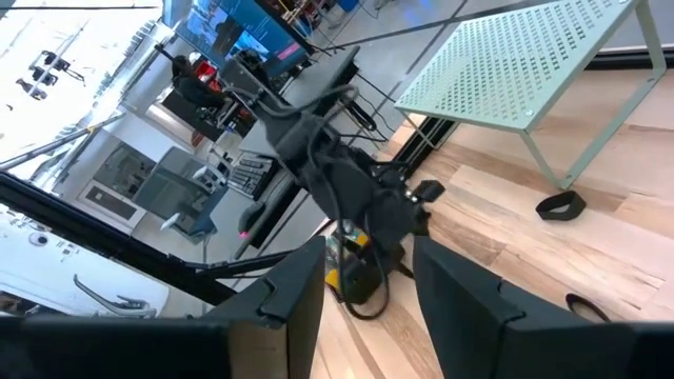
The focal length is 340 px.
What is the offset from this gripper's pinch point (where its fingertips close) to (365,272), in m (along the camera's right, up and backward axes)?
(0.039, -0.122, -0.482)

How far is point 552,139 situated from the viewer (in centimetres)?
53.0

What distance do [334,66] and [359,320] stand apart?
87.7 centimetres

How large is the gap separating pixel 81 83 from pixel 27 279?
233.4cm

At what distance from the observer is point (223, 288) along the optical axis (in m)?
0.680

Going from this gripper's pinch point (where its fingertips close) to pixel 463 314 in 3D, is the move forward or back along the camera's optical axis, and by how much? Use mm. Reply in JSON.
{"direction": "back", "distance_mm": 38}

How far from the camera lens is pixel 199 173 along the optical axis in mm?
3388

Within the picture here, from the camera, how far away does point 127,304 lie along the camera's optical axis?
322.4 centimetres

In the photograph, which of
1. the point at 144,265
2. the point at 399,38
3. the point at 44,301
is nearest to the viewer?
the point at 144,265

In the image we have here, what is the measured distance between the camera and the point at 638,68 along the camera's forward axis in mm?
490

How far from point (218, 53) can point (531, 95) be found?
1.134 m

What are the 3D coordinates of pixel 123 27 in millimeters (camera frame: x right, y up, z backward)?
(-2610, 1989, -4145)

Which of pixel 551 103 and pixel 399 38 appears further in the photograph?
pixel 399 38

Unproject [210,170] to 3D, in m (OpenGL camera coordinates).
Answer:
(-1.269, 0.205, -3.408)

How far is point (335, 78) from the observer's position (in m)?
1.121

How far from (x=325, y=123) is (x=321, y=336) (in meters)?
0.420

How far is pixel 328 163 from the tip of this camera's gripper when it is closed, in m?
0.270

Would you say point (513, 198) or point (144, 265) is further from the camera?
point (144, 265)

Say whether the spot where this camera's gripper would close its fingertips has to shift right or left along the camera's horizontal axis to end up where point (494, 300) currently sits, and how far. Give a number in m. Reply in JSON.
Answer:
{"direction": "right", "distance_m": 0.019}

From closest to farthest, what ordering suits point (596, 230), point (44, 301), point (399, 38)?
point (596, 230) → point (44, 301) → point (399, 38)

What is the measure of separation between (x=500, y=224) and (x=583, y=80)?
0.281 metres

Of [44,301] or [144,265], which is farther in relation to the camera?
[44,301]

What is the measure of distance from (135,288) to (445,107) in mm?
3745

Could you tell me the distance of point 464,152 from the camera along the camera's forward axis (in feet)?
2.166

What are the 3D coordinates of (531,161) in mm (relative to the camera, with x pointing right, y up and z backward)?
(304, 45, -534)

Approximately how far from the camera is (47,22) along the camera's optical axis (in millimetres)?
3792

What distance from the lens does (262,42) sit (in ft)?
3.201
